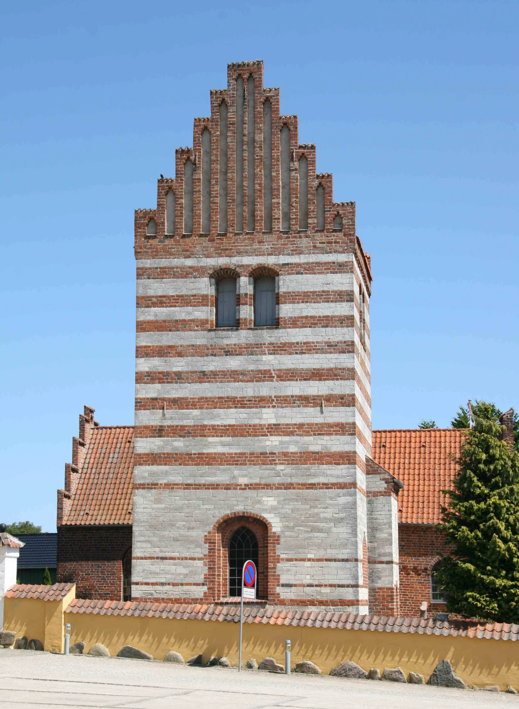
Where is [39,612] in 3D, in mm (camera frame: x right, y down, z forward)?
(-4760, 5598, 20219)

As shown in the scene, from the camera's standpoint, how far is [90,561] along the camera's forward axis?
1198 inches

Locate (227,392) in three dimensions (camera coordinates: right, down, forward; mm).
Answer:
(-771, 929, 22797)

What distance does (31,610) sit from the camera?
20.3m

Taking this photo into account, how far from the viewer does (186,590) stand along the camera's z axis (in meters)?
22.1

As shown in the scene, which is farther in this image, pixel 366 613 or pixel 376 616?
pixel 366 613

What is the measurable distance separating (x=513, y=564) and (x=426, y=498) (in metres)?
6.62

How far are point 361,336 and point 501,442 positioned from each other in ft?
14.9

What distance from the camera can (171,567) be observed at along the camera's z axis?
22.3 meters

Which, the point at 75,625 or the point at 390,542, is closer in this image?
the point at 75,625

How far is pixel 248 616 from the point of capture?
61.4ft

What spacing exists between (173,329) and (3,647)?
8355mm

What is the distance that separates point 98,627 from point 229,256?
945 cm

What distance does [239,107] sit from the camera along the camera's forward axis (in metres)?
24.3

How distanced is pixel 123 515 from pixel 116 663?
11.6 metres

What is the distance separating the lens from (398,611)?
25.2 meters

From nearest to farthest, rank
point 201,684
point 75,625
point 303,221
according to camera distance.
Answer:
point 201,684 < point 75,625 < point 303,221

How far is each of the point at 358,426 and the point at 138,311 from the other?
6.24 meters

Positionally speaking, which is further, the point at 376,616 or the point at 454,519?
the point at 454,519

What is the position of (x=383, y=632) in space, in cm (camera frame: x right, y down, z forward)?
(239, 533, 1791)

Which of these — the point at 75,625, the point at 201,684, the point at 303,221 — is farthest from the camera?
the point at 303,221

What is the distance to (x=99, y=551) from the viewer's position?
3044cm

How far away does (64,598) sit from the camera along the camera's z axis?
65.5 ft
